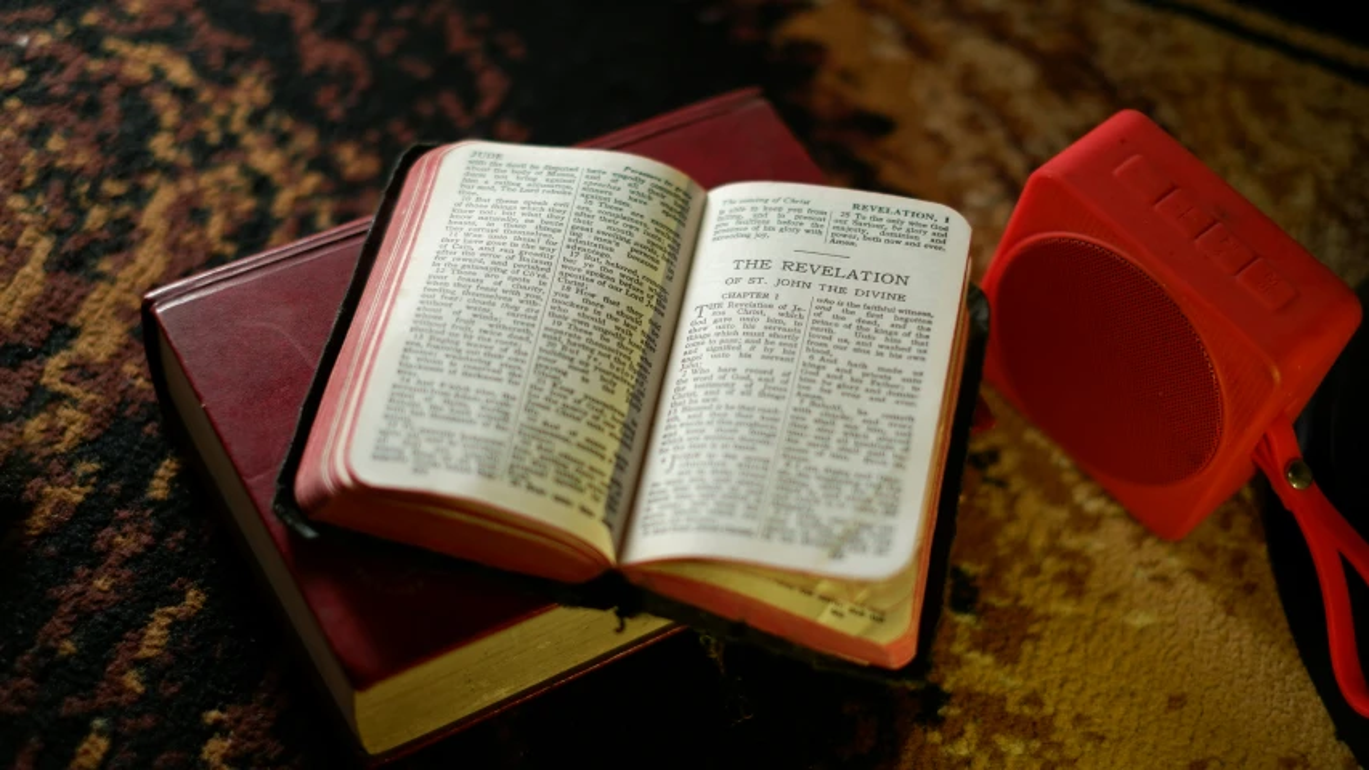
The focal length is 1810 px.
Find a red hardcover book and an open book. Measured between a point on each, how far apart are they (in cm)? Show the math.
Red hardcover book: at (379, 592), depth ≈ 52.2 cm
Open book: at (655, 389), depth ≈ 52.8 cm
Gap in the image plane ≈ 9.9 cm
Depth gap = 52.8 − 52.2 = 0.6 cm
Distance = √(gap in the image plane² + depth gap²) = √(9.9² + 0.6²) = 9.9 cm
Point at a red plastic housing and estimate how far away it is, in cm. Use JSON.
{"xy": [1157, 320], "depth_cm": 56.4}
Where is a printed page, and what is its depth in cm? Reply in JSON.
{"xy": [532, 332], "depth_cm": 51.8}
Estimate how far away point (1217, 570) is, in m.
0.641
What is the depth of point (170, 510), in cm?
61.0
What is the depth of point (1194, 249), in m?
0.555
